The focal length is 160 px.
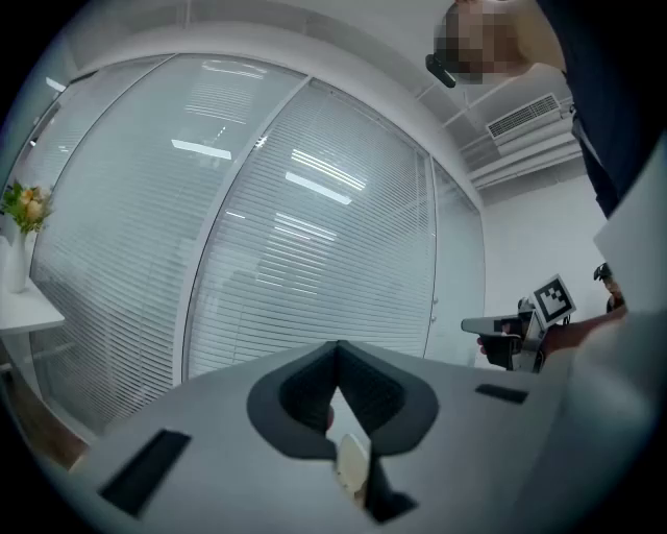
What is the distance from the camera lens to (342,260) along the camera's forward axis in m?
0.532

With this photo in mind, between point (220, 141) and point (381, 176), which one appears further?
point (381, 176)

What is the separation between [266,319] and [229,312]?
4.13 inches

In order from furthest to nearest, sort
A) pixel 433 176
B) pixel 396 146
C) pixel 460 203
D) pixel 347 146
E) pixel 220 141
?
1. pixel 460 203
2. pixel 433 176
3. pixel 396 146
4. pixel 347 146
5. pixel 220 141

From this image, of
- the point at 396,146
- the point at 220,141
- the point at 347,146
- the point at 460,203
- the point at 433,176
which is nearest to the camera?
the point at 220,141

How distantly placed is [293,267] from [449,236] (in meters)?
0.974

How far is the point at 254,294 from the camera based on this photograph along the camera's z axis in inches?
16.22

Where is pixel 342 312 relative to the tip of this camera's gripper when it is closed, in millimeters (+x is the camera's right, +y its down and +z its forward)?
(19, 102, 411)

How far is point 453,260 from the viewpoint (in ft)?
2.857

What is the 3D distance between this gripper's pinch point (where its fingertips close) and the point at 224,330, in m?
0.427

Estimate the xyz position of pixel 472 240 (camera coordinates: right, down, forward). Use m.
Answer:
(1.175, -0.223, 1.077)

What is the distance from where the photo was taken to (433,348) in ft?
2.345

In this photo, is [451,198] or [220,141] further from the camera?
[451,198]

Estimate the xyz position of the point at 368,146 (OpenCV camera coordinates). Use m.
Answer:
(0.162, -0.575, 0.637)

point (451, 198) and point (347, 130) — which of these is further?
point (451, 198)

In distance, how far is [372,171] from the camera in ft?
2.061

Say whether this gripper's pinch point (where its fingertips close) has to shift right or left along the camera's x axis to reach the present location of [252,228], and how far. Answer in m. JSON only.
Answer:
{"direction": "left", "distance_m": 0.243}

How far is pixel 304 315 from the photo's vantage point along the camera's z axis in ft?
1.535

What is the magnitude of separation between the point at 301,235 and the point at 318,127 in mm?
484

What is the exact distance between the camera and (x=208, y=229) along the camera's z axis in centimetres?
35.8

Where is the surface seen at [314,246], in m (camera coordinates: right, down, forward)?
(-0.064, -0.063, 0.493)

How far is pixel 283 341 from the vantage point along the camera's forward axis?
438 millimetres

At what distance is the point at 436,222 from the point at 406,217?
265 millimetres

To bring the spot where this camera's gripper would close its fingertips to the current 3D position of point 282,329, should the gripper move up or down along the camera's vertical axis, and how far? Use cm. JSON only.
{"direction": "down", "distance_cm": 13.3}

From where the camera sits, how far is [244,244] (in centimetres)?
40.5

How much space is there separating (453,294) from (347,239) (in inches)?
31.92

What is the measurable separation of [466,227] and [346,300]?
1221 mm
